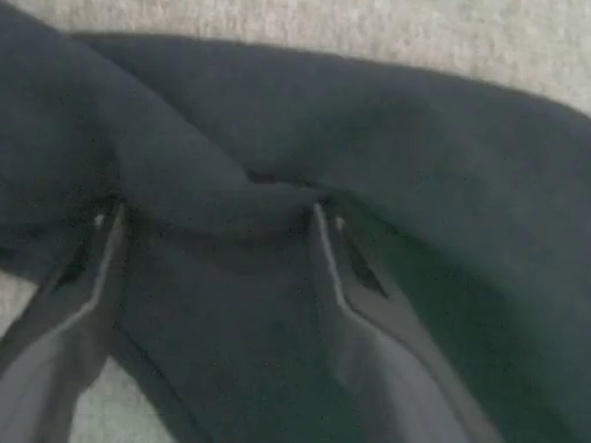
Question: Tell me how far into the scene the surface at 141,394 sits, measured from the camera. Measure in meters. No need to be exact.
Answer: 0.10 m.

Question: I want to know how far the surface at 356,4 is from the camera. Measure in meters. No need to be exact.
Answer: 0.10 m.

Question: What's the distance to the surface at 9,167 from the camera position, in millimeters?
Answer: 84 mm.

